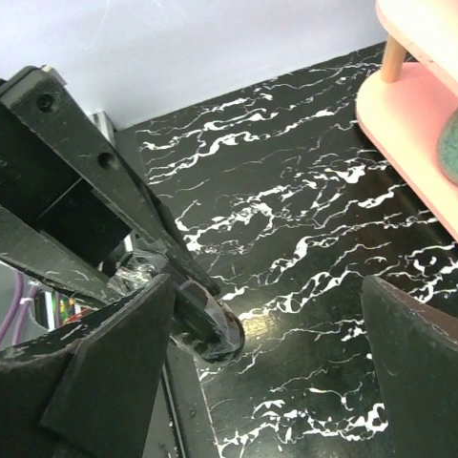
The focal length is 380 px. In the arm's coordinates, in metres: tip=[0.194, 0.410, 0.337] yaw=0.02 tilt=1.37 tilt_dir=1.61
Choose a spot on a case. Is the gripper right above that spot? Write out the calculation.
Case: pixel (206, 322)
Spot straight below the gripper: (293, 383)
Offset right in the picture ~ -0.026 m
Offset up in the picture ~ -0.012 m, ignoring height (the point only appears above the landing spot because of the viewpoint)
Picture right, in the arm's axes = (cos(yaw), sin(yaw)) = (cos(0.02), sin(0.02)) = (1.000, 0.020)
Picture up, in the arm's axes = (-sin(yaw), cos(yaw)) = (-0.020, 1.000)
Move = offset right * picture right + offset up * picture up = -0.026 * (1.000, 0.020) + (-0.012) * (-0.020, 1.000) = (-0.026, -0.013) m
Goal = tip + move = (0.194, 0.410) + (-0.026, -0.013) = (0.168, 0.397) m
Distance to move = sqrt((-0.026)**2 + (-0.013)**2) = 0.029 m
Lined up (within 0.02 m)? 0.029 >= 0.02, so no
